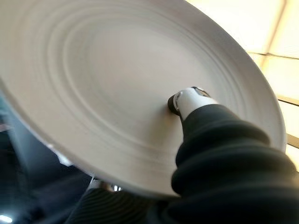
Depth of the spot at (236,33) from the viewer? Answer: 555 mm from the camera.
